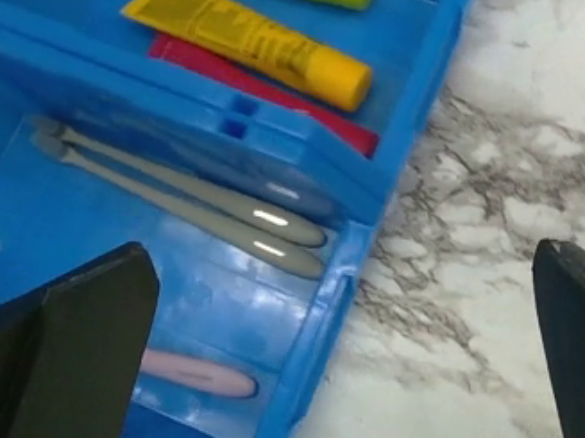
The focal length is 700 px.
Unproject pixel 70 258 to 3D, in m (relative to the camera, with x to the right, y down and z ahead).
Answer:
(-0.122, 0.021, 0.410)

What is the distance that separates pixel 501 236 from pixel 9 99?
0.284 m

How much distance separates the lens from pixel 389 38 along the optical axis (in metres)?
0.410

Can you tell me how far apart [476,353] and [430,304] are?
0.116 feet

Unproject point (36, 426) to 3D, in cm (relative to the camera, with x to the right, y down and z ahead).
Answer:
(-3.5, 2.8, 10.4)

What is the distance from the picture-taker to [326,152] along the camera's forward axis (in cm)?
30.0

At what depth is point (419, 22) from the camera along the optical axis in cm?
40.9

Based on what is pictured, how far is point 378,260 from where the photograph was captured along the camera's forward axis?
38.9 centimetres

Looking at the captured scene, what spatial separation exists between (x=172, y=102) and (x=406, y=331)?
175mm

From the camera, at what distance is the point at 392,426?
0.371 m

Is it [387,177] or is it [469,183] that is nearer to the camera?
[387,177]

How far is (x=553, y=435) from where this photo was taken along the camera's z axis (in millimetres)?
358

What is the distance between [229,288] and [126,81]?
0.134 metres

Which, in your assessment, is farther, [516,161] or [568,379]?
[516,161]

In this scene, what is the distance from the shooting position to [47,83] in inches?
13.34

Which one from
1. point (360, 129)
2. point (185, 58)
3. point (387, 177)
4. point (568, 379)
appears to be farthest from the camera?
point (185, 58)

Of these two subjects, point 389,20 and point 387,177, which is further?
point 389,20

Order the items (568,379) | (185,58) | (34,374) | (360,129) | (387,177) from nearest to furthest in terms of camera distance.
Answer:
(34,374) → (568,379) → (387,177) → (360,129) → (185,58)

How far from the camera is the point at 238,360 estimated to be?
1.262 ft

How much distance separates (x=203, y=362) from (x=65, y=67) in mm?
164

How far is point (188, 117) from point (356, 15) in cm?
16.2

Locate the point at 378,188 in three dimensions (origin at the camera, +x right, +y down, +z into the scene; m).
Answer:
(0.041, -0.015, 0.331)

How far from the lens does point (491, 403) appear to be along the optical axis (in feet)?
1.199
